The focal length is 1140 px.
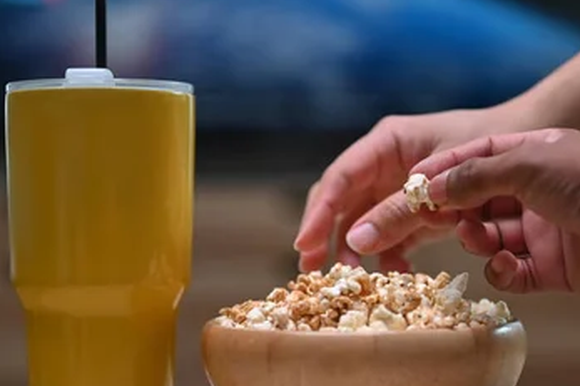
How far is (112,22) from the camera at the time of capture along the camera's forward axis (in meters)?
2.45

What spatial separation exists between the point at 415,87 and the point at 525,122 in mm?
1440

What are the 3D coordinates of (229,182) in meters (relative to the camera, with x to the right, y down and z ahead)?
(-0.13, -0.02, 2.52)

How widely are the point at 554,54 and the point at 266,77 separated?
0.63m

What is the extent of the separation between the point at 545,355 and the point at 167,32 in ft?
3.39

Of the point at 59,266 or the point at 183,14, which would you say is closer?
the point at 59,266

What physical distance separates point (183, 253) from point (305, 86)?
172cm

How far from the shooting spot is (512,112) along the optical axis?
1.06 metres

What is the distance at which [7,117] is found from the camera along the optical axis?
0.75 metres

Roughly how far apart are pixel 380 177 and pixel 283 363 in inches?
16.0

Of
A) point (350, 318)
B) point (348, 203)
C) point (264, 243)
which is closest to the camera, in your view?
point (350, 318)

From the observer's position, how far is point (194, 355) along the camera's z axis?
218 centimetres

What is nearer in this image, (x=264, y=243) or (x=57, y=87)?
(x=57, y=87)

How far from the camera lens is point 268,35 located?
8.05 ft

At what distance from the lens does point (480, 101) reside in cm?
248

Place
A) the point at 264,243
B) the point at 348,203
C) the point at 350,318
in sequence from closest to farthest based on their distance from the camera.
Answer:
the point at 350,318, the point at 348,203, the point at 264,243

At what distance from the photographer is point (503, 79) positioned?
8.15 ft

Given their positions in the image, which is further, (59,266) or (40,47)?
(40,47)

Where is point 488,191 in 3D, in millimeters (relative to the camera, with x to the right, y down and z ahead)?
(121, -1, 692)

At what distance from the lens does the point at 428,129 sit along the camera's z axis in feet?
3.40

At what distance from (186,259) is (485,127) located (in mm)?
382

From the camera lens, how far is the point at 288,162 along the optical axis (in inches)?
97.9

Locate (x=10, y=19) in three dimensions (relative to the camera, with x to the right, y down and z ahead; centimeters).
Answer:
(-59, -37, 242)
